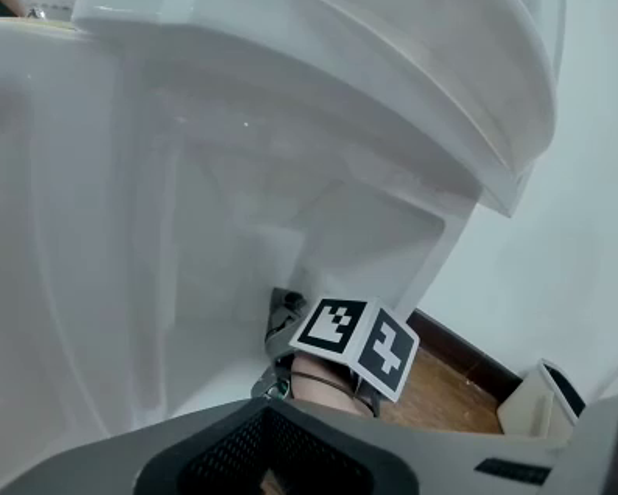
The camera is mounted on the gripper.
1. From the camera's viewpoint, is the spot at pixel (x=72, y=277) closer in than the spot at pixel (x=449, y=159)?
yes
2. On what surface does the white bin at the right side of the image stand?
The brown floor
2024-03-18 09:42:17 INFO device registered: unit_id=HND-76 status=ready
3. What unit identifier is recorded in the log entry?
HND-76
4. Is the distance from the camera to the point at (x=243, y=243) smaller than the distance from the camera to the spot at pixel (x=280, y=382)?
no
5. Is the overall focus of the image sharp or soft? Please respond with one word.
Soft
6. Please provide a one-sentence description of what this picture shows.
A wrist or gripper camera views a large glossy white fixture, with a hand-worn device bearing black-and-white square markers in front of it and a brown floor and pale wall to the right.
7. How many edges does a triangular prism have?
Nine edges
